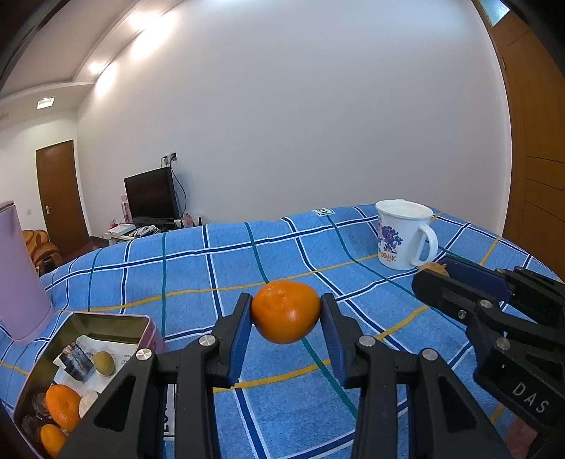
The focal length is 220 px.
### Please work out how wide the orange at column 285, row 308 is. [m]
Roughly 0.035 metres

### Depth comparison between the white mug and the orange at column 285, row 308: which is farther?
The white mug

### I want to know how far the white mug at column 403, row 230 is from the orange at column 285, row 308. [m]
Roughly 0.258 metres

